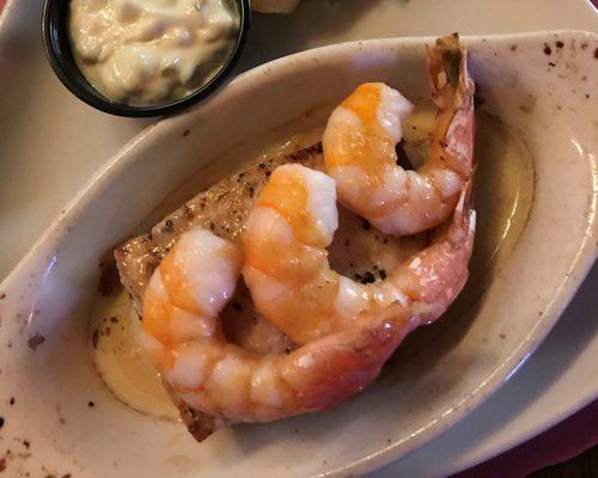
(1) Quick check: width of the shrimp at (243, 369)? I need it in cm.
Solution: Maybe 5.7 cm.
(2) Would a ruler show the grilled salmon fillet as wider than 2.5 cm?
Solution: yes
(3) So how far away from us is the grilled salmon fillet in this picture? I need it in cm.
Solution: About 36.8 cm from the camera.
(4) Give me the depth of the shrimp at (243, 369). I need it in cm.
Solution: It's roughly 33.8 cm from the lens.
